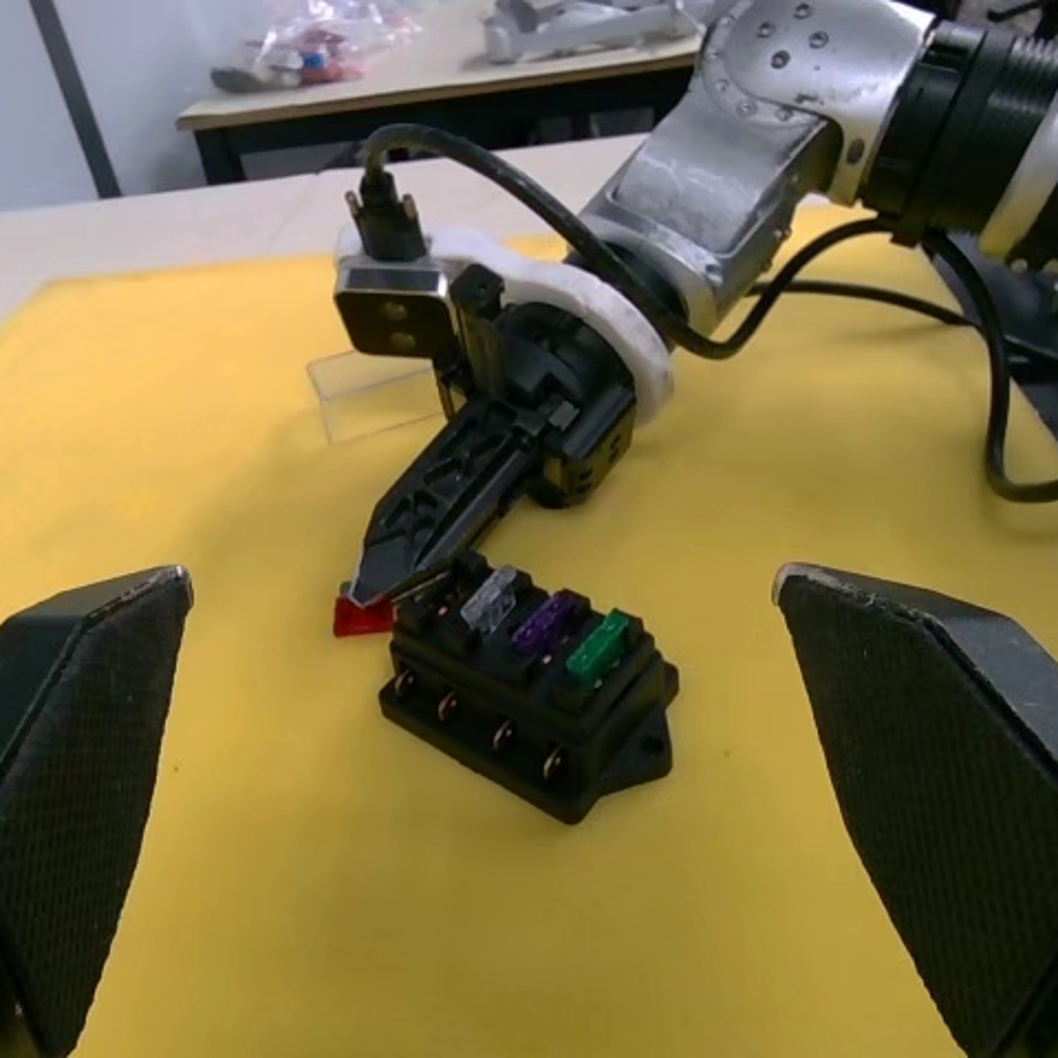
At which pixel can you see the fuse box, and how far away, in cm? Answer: (527, 682), 19.2 centimeters
